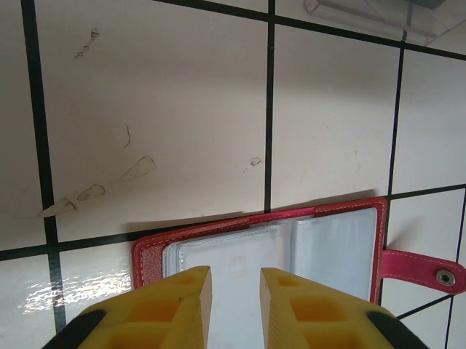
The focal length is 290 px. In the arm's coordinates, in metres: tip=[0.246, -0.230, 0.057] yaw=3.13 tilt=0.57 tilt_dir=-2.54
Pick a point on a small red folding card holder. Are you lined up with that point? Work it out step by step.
Small red folding card holder: at (444, 275)
Spot straight below the gripper: (193, 241)
Offset right in the picture ≈ 0.161 m
Offset up in the picture ≈ -0.043 m
Picture right, in the arm's axes = (cos(yaw), sin(yaw)) = (cos(3.13), sin(3.13)) = (-1.000, 0.012)
Picture up, in the arm's axes = (-sin(yaw), cos(yaw)) = (-0.012, -1.000)
Move = offset right * picture right + offset up * picture up = 0.161 * (-1.000, 0.012) + (-0.043) * (-0.012, -1.000) = (-0.160, 0.045) m
Goal = tip + move = (0.246, -0.230) + (-0.160, 0.045) = (0.086, -0.185) m
Length of the move = sqrt((-0.160)^2 + 0.045^2) = 0.166 m
Lined up (within 0.02 m)? 0.166 >= 0.02, so no
